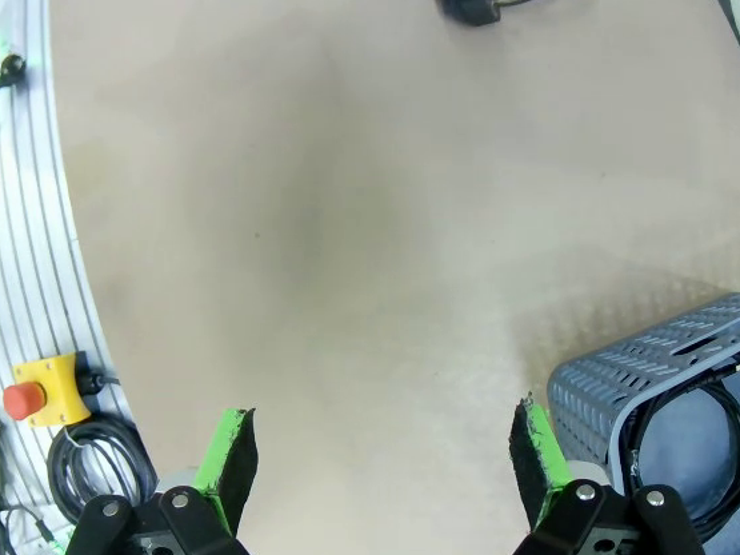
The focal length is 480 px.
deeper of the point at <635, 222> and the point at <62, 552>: The point at <62, 552>
